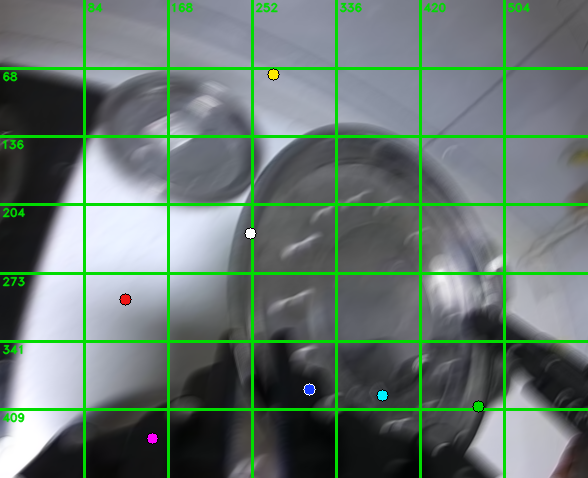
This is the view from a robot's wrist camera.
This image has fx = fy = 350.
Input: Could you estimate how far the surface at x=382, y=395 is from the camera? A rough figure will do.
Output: Somewhere near 16 centimeters.
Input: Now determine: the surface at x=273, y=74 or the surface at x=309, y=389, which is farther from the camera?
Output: The surface at x=273, y=74 lies farther out.
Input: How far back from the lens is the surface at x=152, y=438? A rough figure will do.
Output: Approximately 6 centimeters.
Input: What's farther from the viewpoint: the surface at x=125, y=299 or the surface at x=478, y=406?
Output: The surface at x=125, y=299, by depth.
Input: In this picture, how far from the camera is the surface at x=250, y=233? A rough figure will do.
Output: Looks like 13 centimeters.
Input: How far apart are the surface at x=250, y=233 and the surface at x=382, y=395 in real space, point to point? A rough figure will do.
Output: It comes to 11 centimeters.
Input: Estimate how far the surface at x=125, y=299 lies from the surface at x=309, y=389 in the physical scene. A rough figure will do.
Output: Straight line: 17 centimeters.
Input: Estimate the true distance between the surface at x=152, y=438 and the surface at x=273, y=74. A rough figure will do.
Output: 39 centimeters
